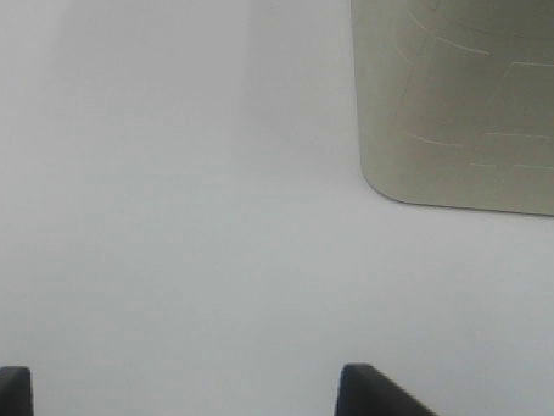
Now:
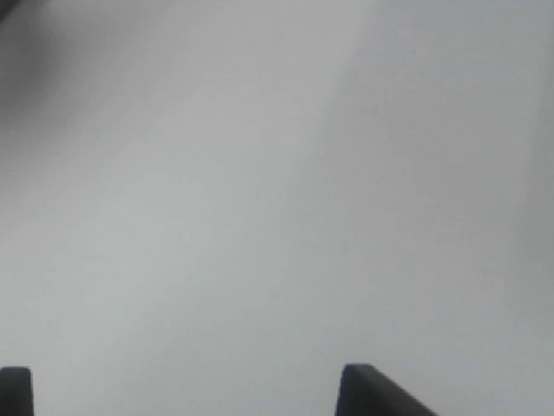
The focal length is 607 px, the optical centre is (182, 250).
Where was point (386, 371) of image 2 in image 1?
[133, 240]
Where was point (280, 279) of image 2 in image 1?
[25, 176]
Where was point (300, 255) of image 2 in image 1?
[42, 151]
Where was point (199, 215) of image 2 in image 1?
out of view
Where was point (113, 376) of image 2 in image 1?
out of view
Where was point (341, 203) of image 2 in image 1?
[76, 97]
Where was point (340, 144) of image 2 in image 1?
[69, 43]
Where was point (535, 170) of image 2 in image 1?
[240, 50]
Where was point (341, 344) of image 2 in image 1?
[90, 224]
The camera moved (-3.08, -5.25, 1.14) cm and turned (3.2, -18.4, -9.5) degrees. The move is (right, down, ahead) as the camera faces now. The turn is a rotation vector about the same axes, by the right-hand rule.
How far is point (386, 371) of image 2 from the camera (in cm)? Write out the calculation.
In image 1: (133, 240)
Lens distortion: small
With the camera's turn undone = (133, 240) rotated by (-3.2, 18.4, 9.5) degrees = (330, 283)
Parallax in y = 283 - 371 = -88 px
Pixels from centre = 283 - 250 = 33 px
Depth = (focal length * move down - pixels from centre * move ahead) / parallax = (607 * (-5.25) - 33 * 1.14) / (-88) = (-3186.75 - 37.62) / (-88) = -3224.37 / (-88) = 36.6 cm
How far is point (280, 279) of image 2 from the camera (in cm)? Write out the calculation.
In image 1: (25, 176)
Lens distortion: small
With the camera's turn undone = (25, 176) rotated by (-3.2, 18.4, 9.5) degrees = (234, 204)
Parallax in y = 204 - 279 = -75 px
Pixels from centre = 204 - 250 = -46 px
Depth = (focal length * move down - pixels from centre * move ahead) / parallax = (607 * (-5.25) - (-46) * 1.14) / (-75) = (-3186.75 - (-52.44)) / (-75) = -3134.31 / (-75) = 41.8 cm
